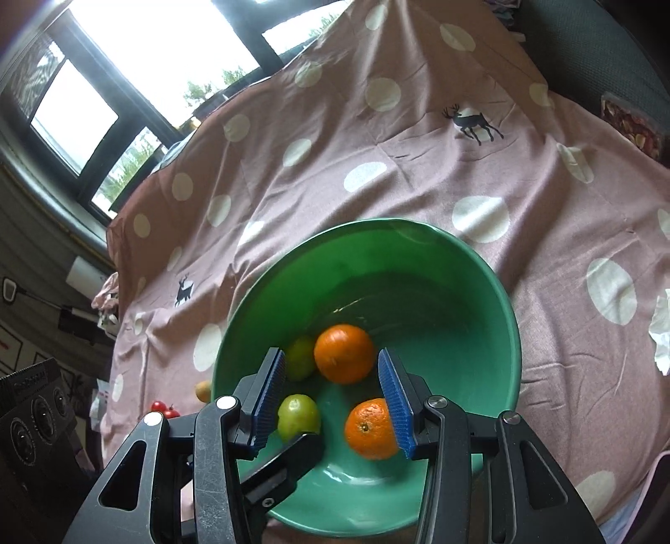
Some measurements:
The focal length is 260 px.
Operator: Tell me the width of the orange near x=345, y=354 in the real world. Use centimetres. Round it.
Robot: 5
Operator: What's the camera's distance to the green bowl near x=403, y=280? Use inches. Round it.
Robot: 8
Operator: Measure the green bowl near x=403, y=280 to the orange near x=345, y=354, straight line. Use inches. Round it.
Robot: 3
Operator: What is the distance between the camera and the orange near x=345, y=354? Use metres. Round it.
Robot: 0.18
